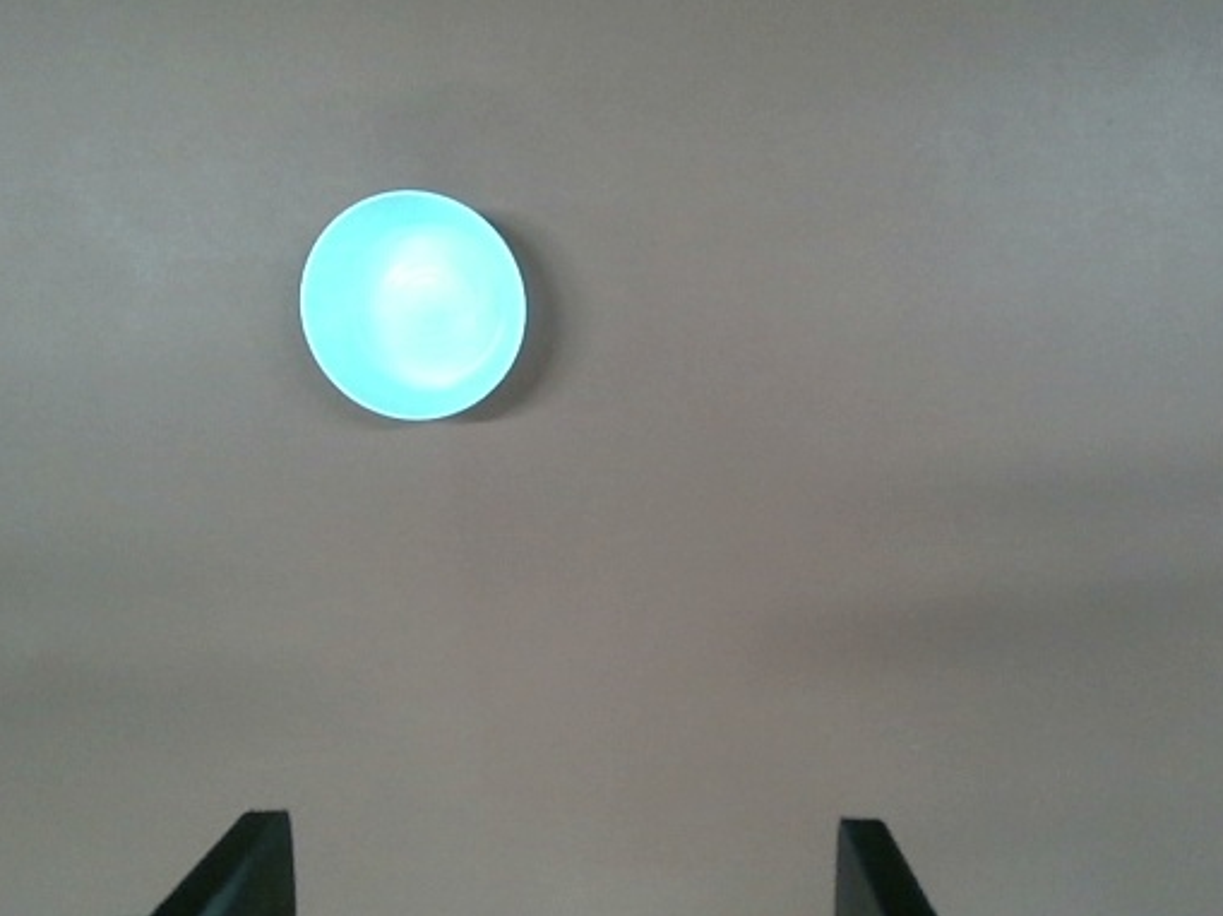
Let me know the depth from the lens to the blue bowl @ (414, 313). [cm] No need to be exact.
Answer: 54 centimetres
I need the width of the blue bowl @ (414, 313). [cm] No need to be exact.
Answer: 12 centimetres
